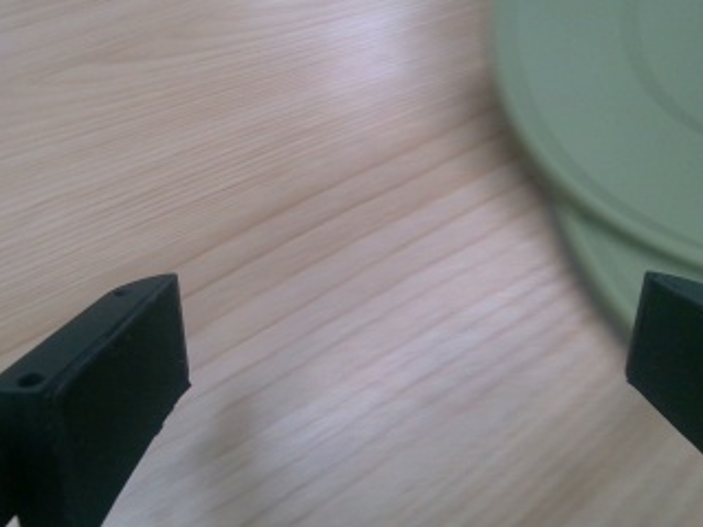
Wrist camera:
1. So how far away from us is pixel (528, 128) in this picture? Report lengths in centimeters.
14.3 centimeters
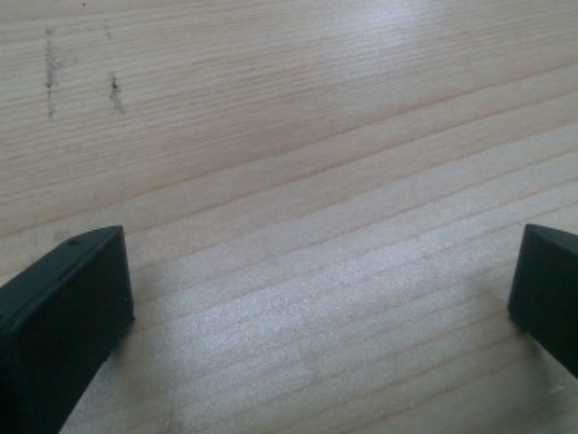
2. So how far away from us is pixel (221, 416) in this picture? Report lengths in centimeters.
9.0 centimeters
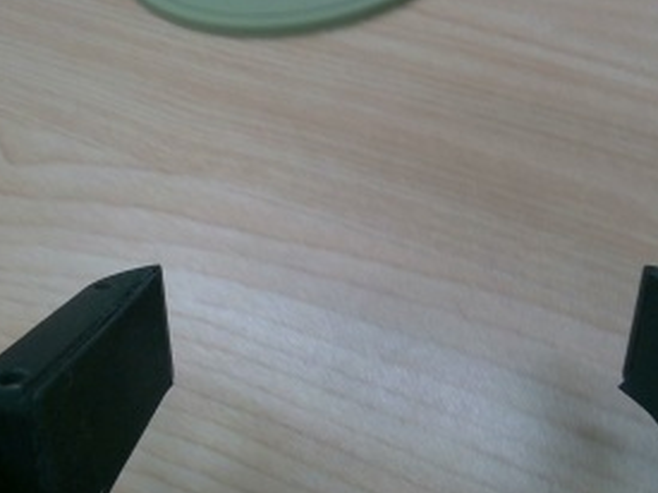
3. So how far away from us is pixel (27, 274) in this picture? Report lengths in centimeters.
15.3 centimeters
